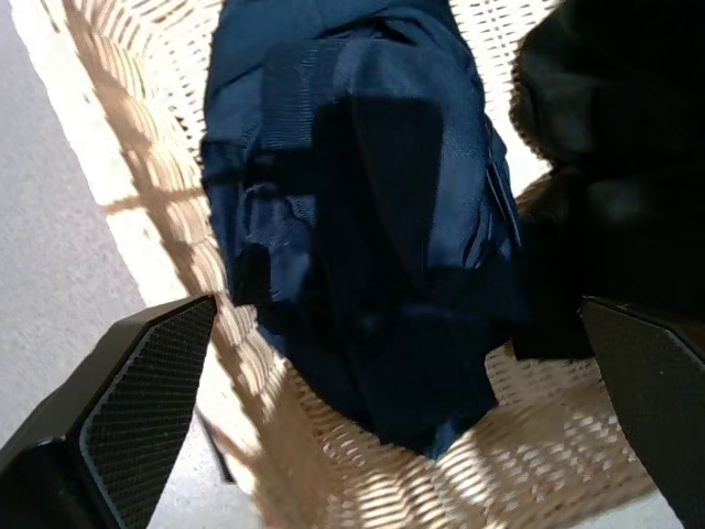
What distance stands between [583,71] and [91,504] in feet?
0.83

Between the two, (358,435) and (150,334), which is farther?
(358,435)

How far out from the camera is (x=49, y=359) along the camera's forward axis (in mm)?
574

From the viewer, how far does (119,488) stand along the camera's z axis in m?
0.07

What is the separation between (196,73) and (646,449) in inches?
9.01

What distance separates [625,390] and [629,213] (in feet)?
0.44

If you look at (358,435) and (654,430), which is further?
(358,435)

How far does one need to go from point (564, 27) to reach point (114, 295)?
1.871 ft

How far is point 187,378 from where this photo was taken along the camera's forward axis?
0.10 m

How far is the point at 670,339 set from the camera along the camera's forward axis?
0.08 meters

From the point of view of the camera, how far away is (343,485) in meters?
0.23

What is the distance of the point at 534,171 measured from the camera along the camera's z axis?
9.31 inches

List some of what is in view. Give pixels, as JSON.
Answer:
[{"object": "navy garment", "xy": [364, 219]}]

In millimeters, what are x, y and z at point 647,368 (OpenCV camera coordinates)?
(58, 20, 83)

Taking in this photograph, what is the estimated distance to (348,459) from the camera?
0.23 m

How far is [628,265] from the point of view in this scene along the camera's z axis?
7.70 inches

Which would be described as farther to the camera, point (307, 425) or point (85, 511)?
point (307, 425)

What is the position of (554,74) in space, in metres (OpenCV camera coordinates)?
(0.106, -0.100, 0.219)
